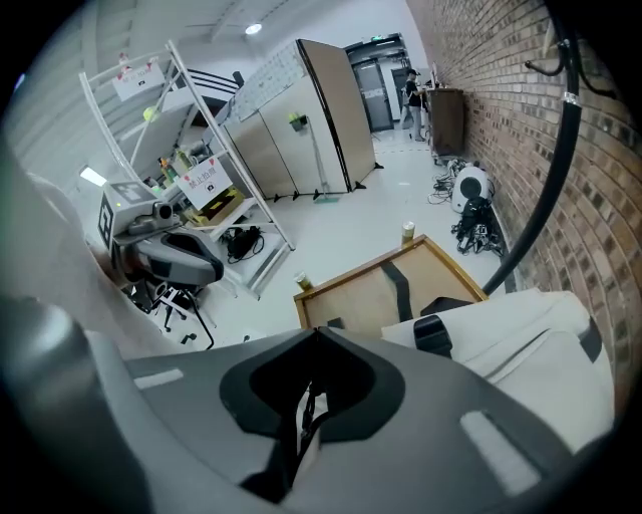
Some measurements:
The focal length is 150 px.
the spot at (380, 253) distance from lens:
43.3 inches
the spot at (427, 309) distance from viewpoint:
7.5 inches
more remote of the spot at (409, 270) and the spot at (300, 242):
the spot at (300, 242)
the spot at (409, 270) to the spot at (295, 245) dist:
52.6 inches
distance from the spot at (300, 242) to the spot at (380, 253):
31.2 inches
